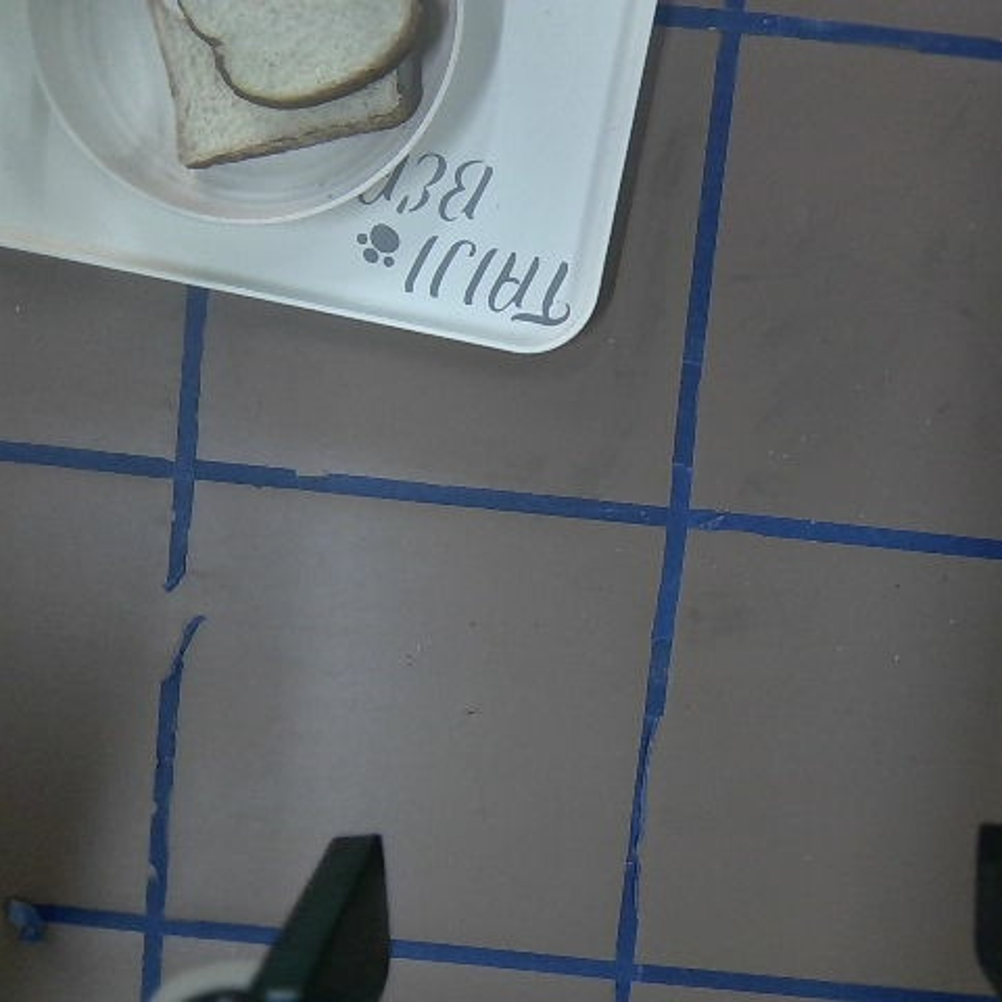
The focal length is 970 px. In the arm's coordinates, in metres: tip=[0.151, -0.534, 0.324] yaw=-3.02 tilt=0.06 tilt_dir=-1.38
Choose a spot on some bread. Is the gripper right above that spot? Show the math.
Bread: at (305, 44)
Where the gripper would land: (633, 595)
Gap right in the image ≈ -0.146 m
Gap up in the image ≈ 0.260 m
Image right, in the arm's axes = (cos(yaw), sin(yaw)) = (cos(-3.02), sin(-3.02)) = (-0.993, -0.121)
Image up, in the arm's axes = (-sin(yaw), cos(yaw)) = (0.121, -0.993)
Move = gap right * image right + gap up * image up = -0.146 * (-0.993, -0.121) + 0.260 * (0.121, -0.993) = (0.176, -0.241) m
New position = tip + move = (0.151, -0.534) + (0.176, -0.241) = (0.327, -0.775) m
Length of the move = sqrt(0.176^2 + (-0.241)^2) = 0.298 m
Lined up (within 0.02 m)? 0.298 >= 0.02, so no
